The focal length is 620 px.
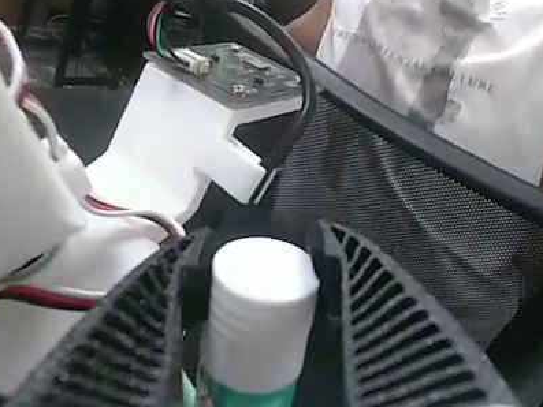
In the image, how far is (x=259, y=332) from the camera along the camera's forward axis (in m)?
0.121

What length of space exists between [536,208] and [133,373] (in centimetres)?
45.3

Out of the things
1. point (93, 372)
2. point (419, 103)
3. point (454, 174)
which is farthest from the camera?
point (419, 103)

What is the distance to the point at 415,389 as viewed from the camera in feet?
0.293

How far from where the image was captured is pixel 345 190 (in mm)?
639

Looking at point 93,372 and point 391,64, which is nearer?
point 93,372

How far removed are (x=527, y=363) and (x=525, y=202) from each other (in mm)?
192

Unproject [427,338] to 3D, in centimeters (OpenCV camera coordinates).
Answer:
(2.4, 2.1, 9.6)

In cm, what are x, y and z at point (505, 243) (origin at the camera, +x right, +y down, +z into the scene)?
(20.4, 3.5, 53.8)

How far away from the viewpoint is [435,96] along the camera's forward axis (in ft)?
2.179

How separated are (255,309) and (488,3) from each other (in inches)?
24.53

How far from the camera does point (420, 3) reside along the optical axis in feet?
2.236

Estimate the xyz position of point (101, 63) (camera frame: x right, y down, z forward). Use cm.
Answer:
(-59.1, -49.0, 217.9)

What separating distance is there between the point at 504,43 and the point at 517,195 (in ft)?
0.726

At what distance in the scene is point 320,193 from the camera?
2.172 feet

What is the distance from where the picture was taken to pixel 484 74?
0.635 metres

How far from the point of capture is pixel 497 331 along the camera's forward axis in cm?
58.4

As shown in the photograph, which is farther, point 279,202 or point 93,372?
point 279,202

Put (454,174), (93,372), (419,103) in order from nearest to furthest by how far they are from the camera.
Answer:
(93,372)
(454,174)
(419,103)

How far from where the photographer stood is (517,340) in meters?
0.584

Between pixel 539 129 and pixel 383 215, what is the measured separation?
0.618ft
